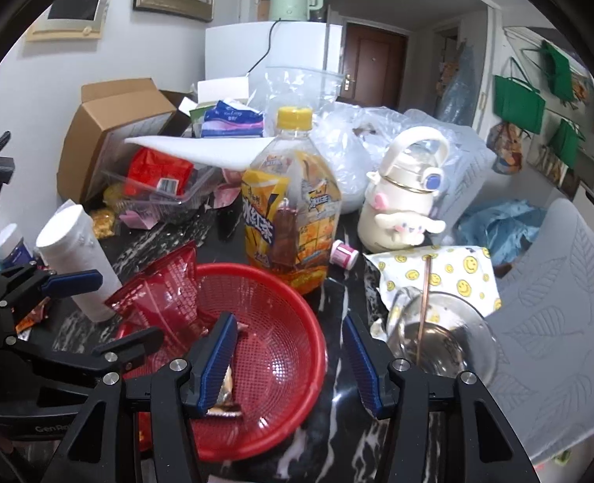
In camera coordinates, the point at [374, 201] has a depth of 30cm.
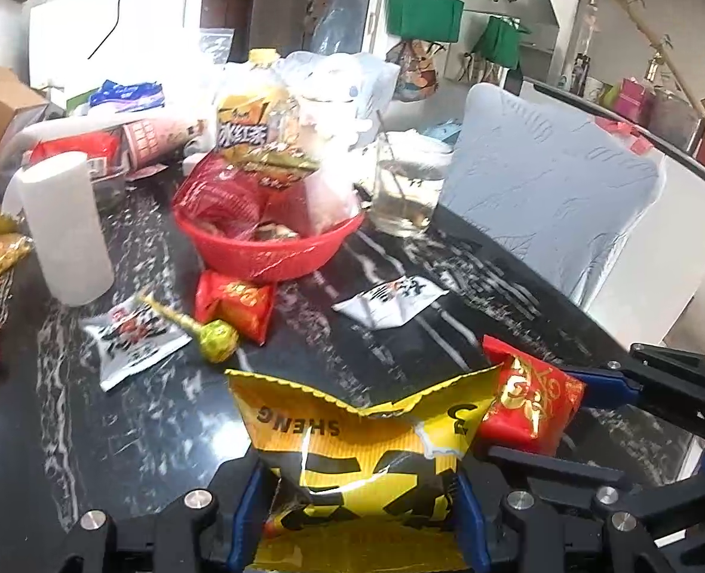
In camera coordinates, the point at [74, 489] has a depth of 15cm.
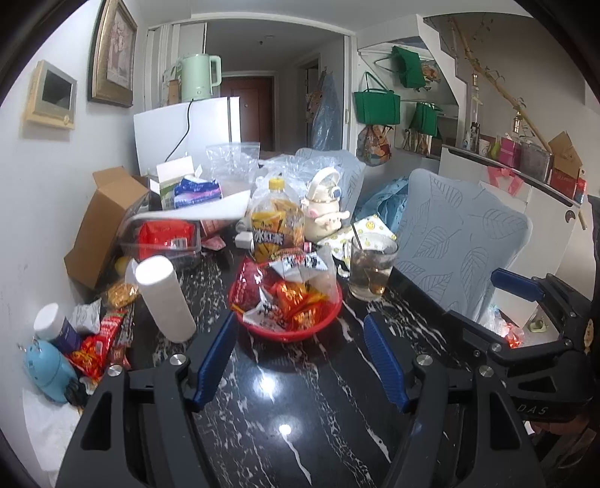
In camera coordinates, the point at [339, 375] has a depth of 29cm.
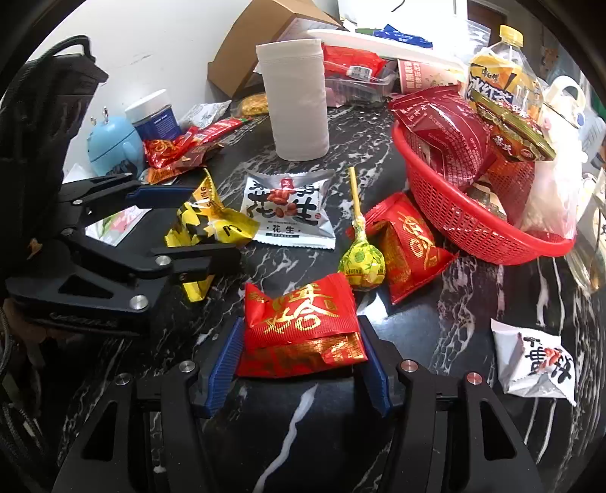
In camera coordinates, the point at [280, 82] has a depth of 16cm.
